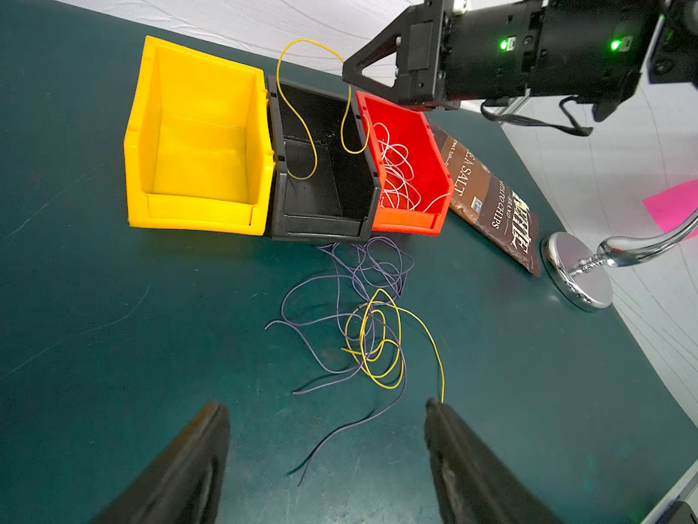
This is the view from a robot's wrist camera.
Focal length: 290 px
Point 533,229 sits 588 mm from the camera.
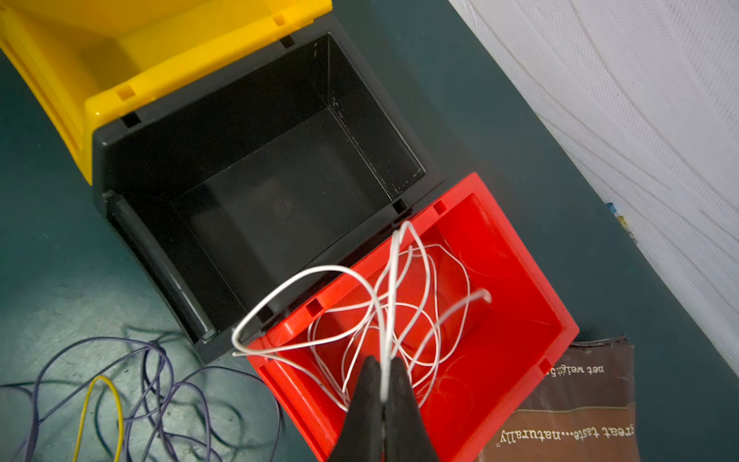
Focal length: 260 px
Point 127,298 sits 188 mm from the camera.
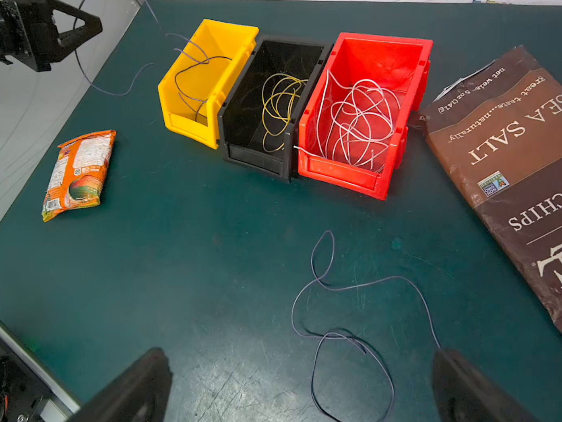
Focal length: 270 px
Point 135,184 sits 511 mm from the camera.
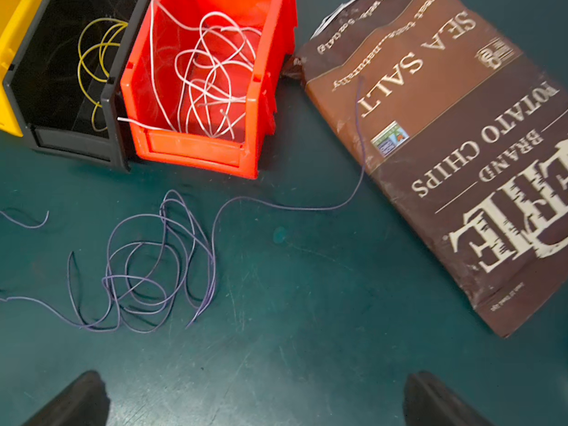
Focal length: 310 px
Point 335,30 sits 324 mm from the camera.
